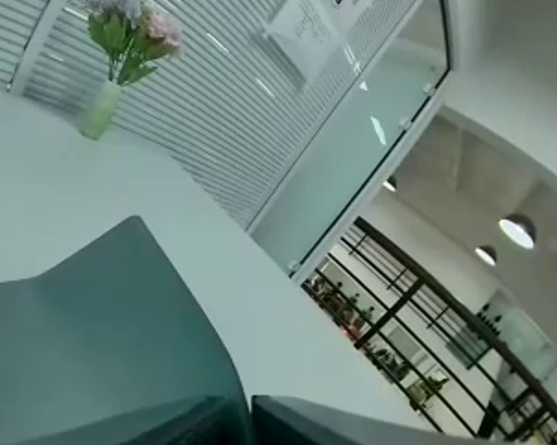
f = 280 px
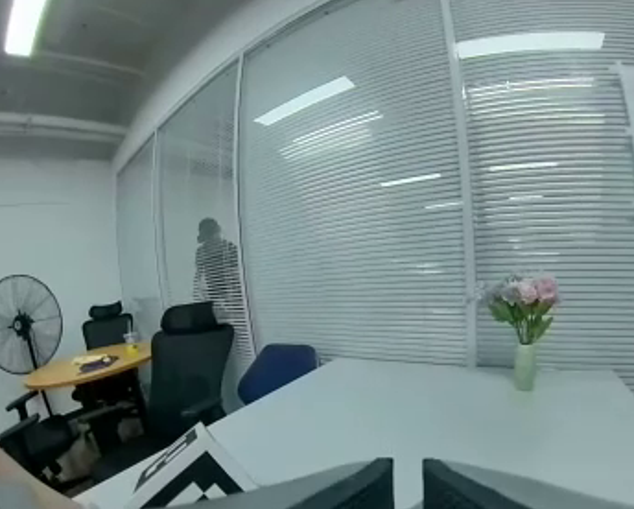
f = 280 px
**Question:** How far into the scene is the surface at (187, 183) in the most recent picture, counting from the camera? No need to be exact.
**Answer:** 193 cm or so.

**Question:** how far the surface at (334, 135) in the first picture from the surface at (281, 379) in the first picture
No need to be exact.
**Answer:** Estimated: 143 cm.

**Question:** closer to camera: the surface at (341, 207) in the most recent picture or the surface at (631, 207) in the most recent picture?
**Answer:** Going with the surface at (631, 207) in the most recent picture.

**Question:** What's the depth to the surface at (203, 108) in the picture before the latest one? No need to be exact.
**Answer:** I'd say 86 cm.

